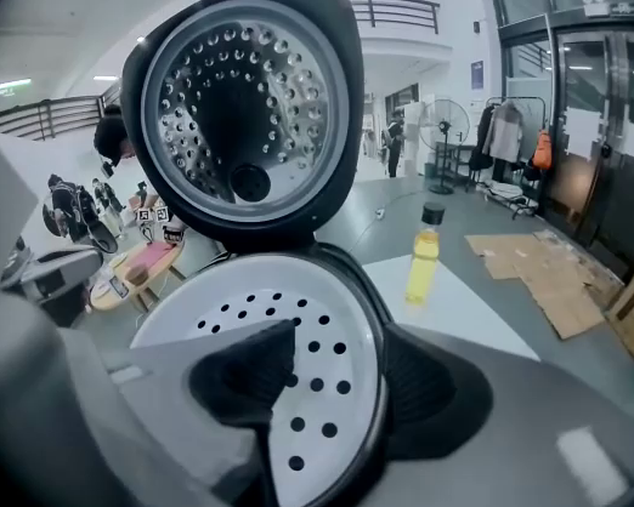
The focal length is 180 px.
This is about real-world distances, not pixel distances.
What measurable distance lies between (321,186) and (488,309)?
0.405 metres

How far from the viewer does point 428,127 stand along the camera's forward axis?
8.866 ft

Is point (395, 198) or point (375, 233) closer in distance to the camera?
point (375, 233)

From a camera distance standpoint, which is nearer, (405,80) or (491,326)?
(491,326)

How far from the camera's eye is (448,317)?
0.298 meters

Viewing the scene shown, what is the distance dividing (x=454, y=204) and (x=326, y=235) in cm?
189.3

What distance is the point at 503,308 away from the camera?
87.2 cm

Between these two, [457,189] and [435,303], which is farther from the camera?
[457,189]

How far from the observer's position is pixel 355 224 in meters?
2.104

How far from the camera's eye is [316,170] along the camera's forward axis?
180 millimetres

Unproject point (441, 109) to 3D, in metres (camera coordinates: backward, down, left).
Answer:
(-1.900, -2.170, -1.847)

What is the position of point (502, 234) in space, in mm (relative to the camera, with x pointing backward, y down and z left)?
(-1396, -154, -1977)

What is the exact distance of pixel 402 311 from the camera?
0.336 meters

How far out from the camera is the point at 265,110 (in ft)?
0.470

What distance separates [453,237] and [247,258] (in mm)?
2030

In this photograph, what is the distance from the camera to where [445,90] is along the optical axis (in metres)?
2.191

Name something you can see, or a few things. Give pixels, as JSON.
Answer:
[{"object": "tray", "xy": [233, 311]}]

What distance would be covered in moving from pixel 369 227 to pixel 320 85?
1.982 m
